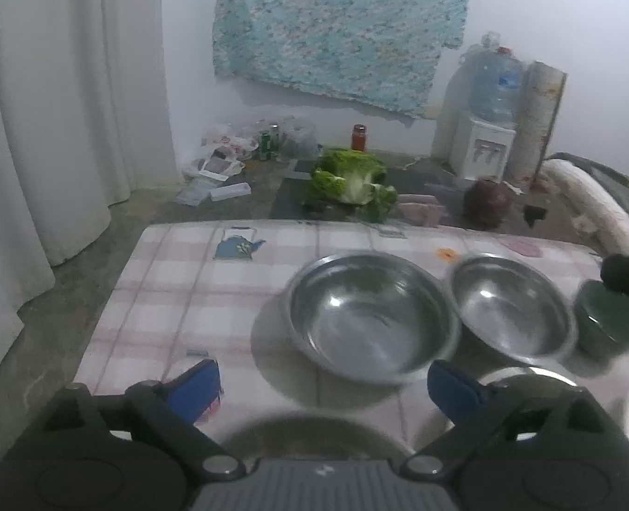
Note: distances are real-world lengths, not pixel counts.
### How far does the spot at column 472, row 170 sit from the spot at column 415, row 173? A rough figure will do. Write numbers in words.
forty-eight inches

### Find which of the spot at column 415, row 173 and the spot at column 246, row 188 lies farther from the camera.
the spot at column 246, row 188

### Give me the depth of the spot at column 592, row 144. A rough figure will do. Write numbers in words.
sixty-five inches

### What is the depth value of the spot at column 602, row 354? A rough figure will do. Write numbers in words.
twelve inches

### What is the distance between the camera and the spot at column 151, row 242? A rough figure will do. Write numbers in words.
eighteen inches

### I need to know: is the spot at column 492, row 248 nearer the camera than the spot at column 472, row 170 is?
yes

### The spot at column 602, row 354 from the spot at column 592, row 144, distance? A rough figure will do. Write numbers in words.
eighty-six inches

